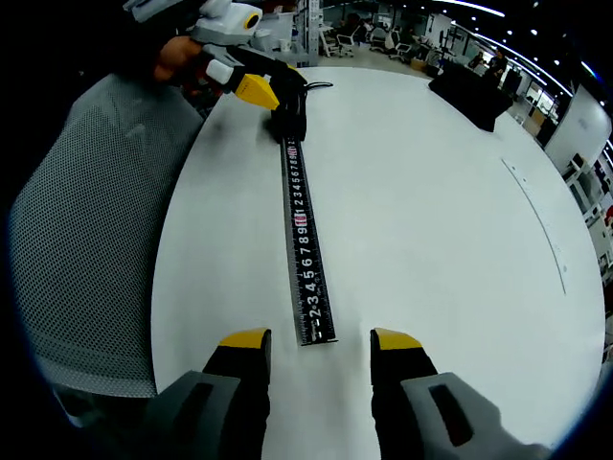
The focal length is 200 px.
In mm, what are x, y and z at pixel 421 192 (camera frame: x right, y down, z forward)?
(124, -49, 208)

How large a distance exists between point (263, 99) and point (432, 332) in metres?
0.27

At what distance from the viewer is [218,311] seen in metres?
0.15

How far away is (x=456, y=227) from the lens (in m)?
0.19

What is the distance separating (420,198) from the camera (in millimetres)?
203

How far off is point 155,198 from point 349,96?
38.0 cm

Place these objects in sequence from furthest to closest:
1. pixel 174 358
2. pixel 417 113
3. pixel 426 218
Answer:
1. pixel 417 113
2. pixel 426 218
3. pixel 174 358

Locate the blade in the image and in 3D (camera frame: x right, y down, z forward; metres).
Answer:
(304, 231), at (-0.009, -0.003, 0.170)

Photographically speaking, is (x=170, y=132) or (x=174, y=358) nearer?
(x=174, y=358)

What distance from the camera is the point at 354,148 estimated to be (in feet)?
0.80

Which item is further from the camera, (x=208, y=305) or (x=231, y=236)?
(x=231, y=236)

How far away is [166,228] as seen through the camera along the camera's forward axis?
188 mm

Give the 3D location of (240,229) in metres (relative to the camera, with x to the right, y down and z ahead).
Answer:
(-0.070, -0.005, 0.186)

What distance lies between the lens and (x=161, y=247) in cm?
17.6

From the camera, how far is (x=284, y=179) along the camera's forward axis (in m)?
0.21

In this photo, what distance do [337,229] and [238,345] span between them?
13.1 centimetres

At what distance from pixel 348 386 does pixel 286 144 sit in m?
0.26

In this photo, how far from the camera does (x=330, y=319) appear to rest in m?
0.13
